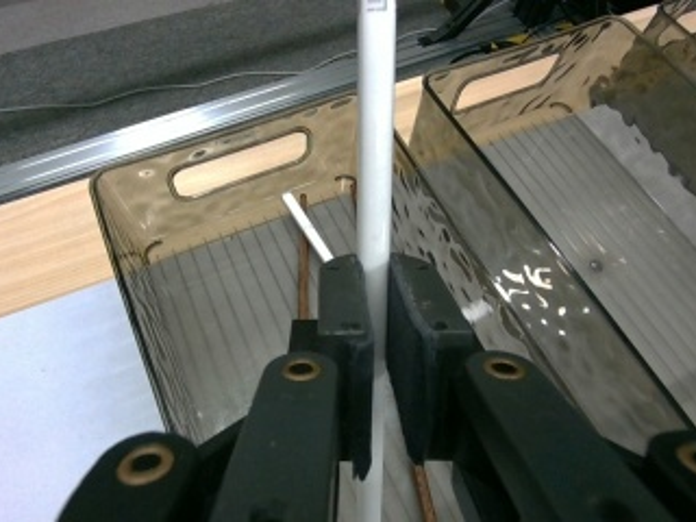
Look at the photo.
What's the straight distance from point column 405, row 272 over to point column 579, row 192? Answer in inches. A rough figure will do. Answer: Around 12 in.
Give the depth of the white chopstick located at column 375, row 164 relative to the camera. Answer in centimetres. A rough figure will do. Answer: The white chopstick located at column 375, row 164 sits about 9 cm away.
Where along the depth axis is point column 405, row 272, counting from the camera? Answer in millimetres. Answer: About 91 mm.
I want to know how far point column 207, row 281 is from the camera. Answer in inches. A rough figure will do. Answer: 11 in.
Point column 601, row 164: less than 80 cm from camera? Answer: yes
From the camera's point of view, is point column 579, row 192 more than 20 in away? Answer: no
